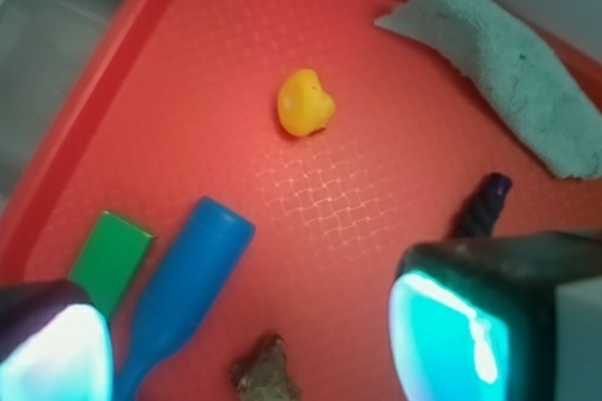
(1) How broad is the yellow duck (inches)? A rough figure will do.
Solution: 1 inch
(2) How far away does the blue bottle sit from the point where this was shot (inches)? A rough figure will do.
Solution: 7 inches
